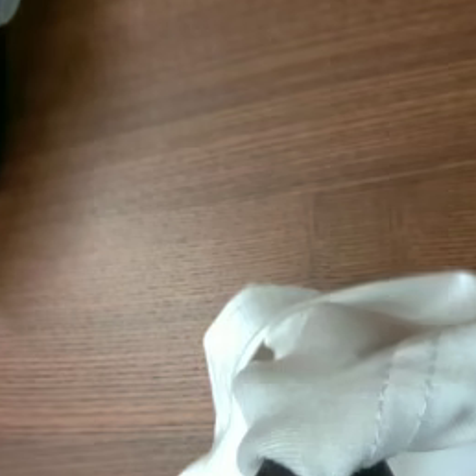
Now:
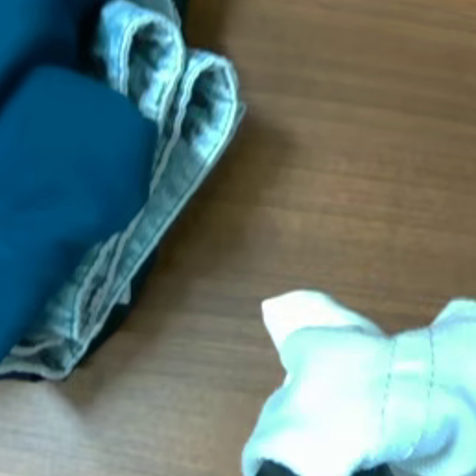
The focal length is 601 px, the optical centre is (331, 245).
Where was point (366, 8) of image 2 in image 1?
out of view
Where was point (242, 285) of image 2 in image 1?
[101, 100]
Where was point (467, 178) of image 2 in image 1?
out of view
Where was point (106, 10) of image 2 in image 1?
out of view
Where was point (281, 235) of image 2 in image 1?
[127, 31]
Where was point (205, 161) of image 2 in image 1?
out of view
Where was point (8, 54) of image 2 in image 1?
out of view
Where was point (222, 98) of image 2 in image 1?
out of view
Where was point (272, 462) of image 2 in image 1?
on the gripper
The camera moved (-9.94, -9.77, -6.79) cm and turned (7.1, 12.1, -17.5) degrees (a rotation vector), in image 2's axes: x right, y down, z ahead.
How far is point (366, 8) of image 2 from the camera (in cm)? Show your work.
Same point in image 1: out of view, so can't triangulate
Estimated depth ≈ 38.9 cm
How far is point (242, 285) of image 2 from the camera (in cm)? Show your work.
Same point in image 1: (101, 100)
Lens distortion: small
Without the rotation = (101, 100) rotated by (-7.1, -12.1, 17.5) degrees = (2, 79)
Disparity in x = 2 − 242 = -240 px
Pixels from centre = 2 − 331 = -329 px
Depth = (focal length × move right − pixels from centre × move ahead) / disparity = (601 × (-9.94) − (-329) × (-6.79)) / (-240) = (-5973.94 − 2233.91) / (-240) = -8207.85 / (-240) = 34.2 cm
